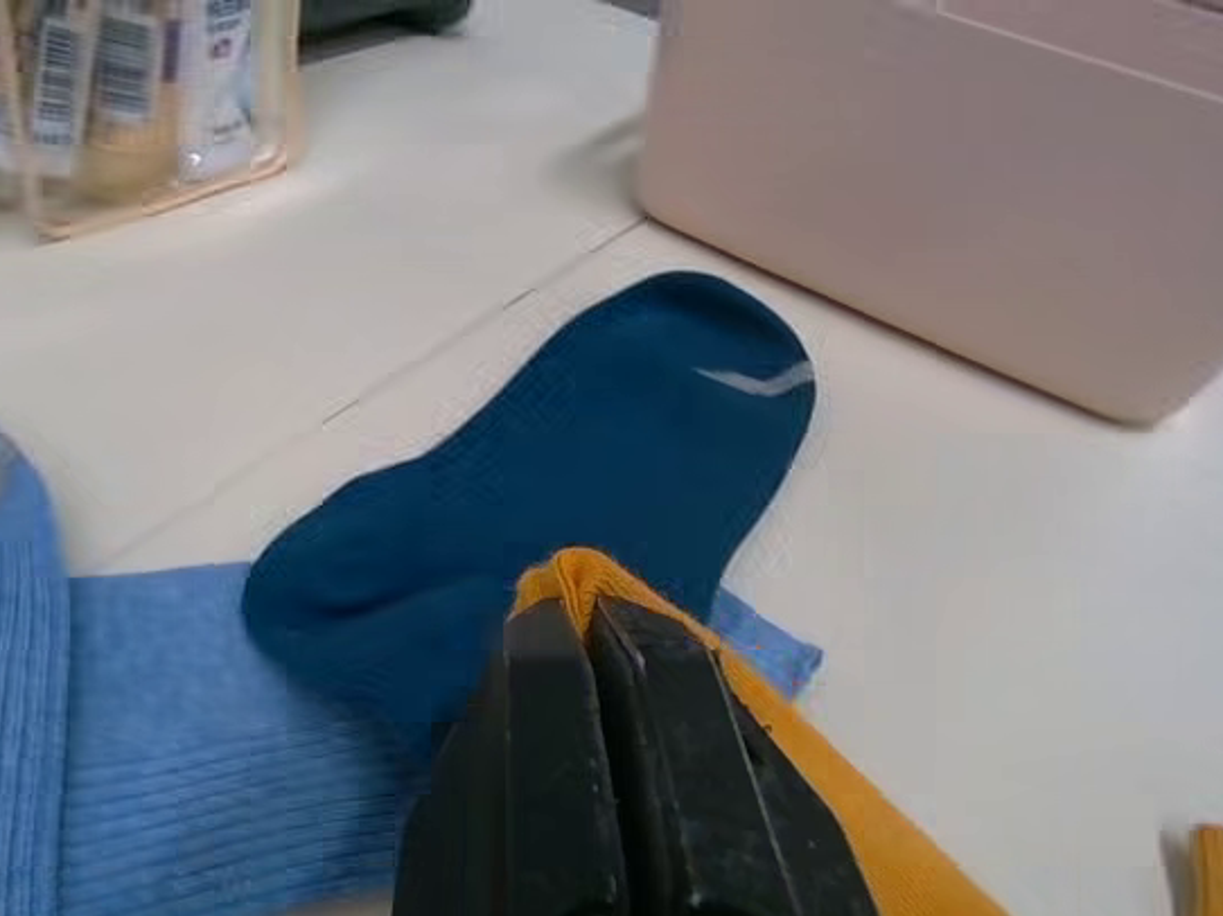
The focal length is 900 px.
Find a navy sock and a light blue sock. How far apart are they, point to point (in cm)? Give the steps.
Navy sock: at (641, 441), depth ≈ 23.3 cm
Light blue sock: at (229, 802), depth ≈ 14.6 cm
Gap across the image ≈ 10.6 cm
Depth gap = 23.3 - 14.6 = 8.7 cm
Total distance = sqrt(gap across the image^2 + depth gap^2) = sqrt(10.6^2 + 8.7^2) = 13.7 cm
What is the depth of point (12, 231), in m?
0.278
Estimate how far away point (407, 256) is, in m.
0.305
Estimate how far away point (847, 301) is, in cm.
32.4
